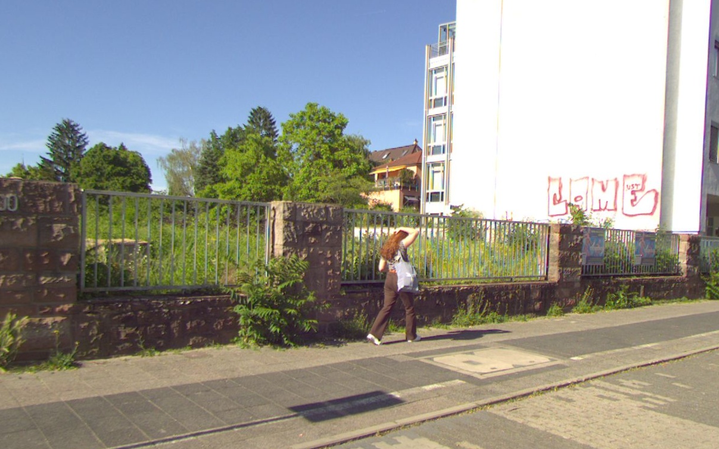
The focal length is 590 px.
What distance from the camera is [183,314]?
6.92m

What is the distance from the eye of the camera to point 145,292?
7.04 m

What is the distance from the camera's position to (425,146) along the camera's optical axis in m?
47.7

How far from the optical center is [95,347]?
628 cm

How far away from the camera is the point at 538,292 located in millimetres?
11673

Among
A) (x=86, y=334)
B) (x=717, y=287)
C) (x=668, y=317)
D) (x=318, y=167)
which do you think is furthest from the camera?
(x=318, y=167)

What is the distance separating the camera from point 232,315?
7.33 m

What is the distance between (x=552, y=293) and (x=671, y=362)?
4359mm

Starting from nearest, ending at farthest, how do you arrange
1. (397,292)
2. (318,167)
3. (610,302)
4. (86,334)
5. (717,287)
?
1. (86,334)
2. (397,292)
3. (610,302)
4. (717,287)
5. (318,167)

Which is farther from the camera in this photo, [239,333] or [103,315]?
[239,333]

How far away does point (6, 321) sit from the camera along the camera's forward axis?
18.8 feet

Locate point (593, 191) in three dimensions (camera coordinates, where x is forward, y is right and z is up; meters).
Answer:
(27.96, 11.05, 1.50)

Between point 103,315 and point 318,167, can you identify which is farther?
point 318,167

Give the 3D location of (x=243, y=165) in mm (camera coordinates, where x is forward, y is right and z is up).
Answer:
(62498, -12084, 5969)

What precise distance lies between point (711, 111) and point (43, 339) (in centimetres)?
2752

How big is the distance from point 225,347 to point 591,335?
5.78 m

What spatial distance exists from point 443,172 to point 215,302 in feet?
133

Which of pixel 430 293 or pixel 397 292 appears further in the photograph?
pixel 430 293

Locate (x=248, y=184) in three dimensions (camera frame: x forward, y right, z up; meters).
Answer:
(62.21, -11.65, 4.00)

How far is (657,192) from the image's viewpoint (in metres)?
25.5

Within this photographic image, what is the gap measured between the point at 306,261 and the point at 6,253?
3500mm

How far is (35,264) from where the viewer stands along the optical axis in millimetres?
5921

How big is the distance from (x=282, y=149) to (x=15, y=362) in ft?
163
